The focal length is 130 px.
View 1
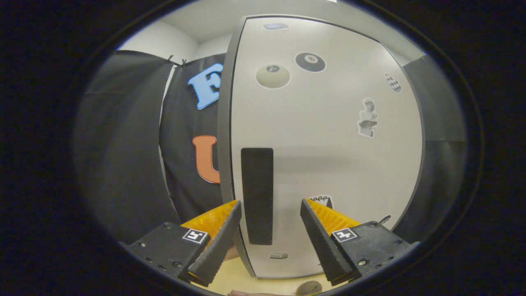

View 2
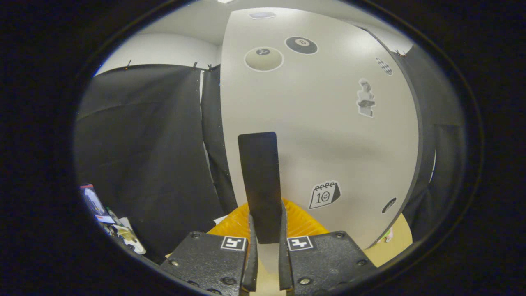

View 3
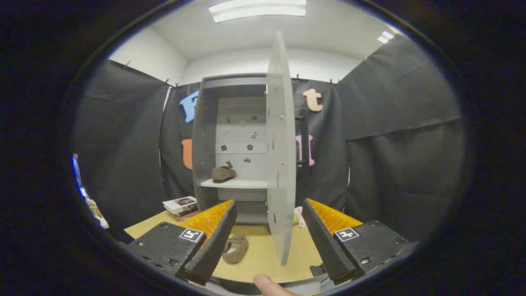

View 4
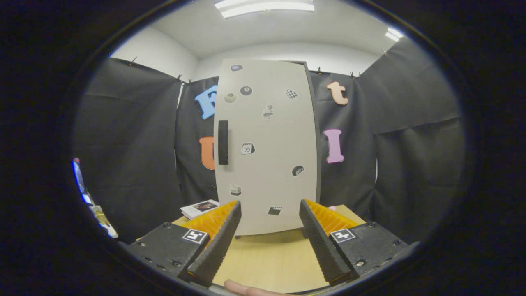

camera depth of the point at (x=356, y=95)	35.7 inches
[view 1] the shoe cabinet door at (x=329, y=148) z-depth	6.6 inches
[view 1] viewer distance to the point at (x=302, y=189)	6.7 inches
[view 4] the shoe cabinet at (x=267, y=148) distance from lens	17.6 inches
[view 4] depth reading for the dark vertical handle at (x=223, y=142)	15.4 inches
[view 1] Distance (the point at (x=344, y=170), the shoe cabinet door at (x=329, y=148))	1.8 inches
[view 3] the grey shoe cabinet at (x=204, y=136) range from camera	26.7 inches
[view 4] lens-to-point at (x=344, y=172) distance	37.0 inches
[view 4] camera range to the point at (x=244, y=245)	18.1 inches
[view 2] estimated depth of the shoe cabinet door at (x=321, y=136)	5.9 inches
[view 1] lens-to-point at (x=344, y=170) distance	6.6 inches
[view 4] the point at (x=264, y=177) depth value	17.4 inches
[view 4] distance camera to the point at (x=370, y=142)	34.3 inches
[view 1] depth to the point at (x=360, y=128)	6.4 inches
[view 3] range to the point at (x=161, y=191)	34.6 inches
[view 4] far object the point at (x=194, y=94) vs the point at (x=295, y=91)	the point at (x=194, y=94)
